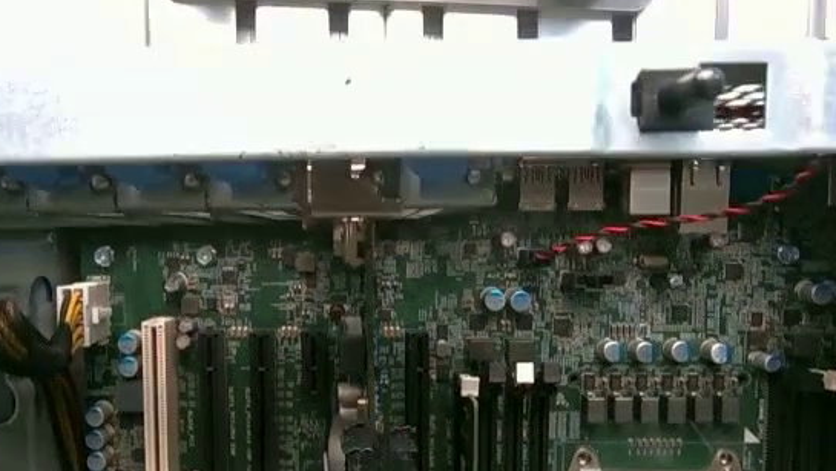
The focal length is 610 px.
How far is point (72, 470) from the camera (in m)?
0.241
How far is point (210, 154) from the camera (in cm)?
9.0
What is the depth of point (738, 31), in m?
0.250
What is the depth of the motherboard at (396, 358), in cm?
24.4
